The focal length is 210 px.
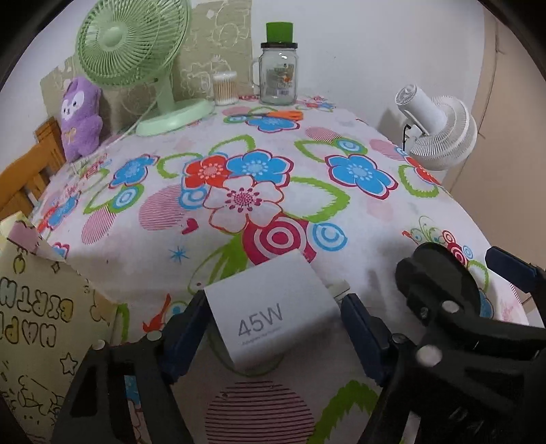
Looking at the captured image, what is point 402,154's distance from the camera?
252 mm

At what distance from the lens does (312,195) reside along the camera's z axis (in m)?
0.18

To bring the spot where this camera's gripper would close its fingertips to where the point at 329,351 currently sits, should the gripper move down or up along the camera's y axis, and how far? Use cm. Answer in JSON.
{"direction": "down", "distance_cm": 2.9}

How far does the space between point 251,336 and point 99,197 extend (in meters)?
0.26

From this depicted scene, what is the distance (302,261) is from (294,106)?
1.224 ft

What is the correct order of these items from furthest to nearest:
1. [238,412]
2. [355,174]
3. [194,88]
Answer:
[194,88], [355,174], [238,412]

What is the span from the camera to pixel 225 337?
0.09m

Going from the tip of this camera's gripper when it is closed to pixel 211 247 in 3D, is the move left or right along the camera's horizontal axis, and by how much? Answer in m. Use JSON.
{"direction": "left", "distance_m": 0.047}

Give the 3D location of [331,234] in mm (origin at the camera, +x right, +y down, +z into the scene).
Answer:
(43, -3, 155)

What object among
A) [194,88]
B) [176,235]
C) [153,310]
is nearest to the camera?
[153,310]

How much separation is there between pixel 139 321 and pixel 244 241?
0.10 m

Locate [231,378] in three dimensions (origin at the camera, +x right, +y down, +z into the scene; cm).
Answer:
(-2.4, 7.6, 9.5)

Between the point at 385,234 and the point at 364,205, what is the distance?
0.04 metres

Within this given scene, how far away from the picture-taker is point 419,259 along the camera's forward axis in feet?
0.40

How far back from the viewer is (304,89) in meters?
0.47

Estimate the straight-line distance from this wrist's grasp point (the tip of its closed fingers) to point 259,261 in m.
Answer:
0.03

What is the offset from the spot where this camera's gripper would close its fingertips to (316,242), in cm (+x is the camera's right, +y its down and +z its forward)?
(3.1, -3.2, 2.1)

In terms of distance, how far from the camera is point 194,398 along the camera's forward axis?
0.09m

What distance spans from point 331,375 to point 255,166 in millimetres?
200

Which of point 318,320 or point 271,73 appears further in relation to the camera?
point 271,73

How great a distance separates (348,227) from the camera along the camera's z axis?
0.525 feet

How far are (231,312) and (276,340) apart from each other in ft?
0.08

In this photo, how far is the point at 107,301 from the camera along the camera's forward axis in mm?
103

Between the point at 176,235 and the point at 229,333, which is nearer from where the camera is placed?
the point at 229,333

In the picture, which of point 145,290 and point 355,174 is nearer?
point 145,290

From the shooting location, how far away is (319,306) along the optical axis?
9.7cm

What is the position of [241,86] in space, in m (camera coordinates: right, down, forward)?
(-0.085, -0.383, 0.422)
